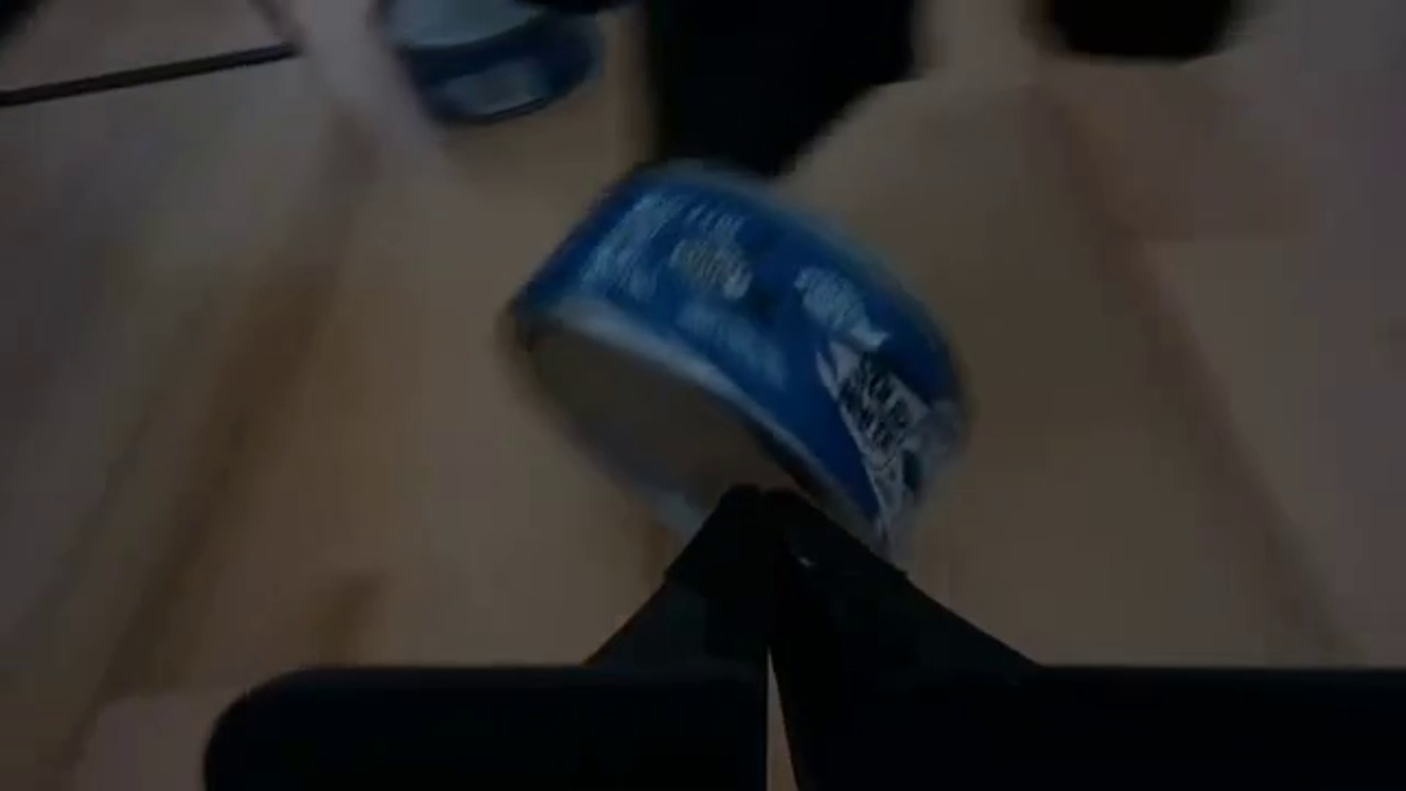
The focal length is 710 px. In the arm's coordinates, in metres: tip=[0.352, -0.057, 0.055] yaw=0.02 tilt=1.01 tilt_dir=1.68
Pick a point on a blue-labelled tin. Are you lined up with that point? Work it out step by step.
Blue-labelled tin: pixel (739, 359)
Where the gripper would land if lowered vertically: (773, 525)
Error right in the image: about -0.003 m
Error up in the image: about 0.015 m
Image right, in the arm's axes = (cos(yaw), sin(yaw)) = (cos(0.02), sin(0.02)) = (1.000, 0.020)
Image up, in the arm's axes = (-sin(yaw), cos(yaw)) = (-0.020, 1.000)
Move = error right * image right + error up * image up = -0.003 * (1.000, 0.020) + 0.015 * (-0.020, 1.000) = (-0.003, 0.015) m
Target = tip + move = (0.352, -0.057) + (-0.003, 0.015) = (0.349, -0.042) m
Distance to move = sqrt((-0.003)^2 + 0.015^2) = 0.015 m
Lined up (within 0.02 m)? 0.015 < 0.02, so yes
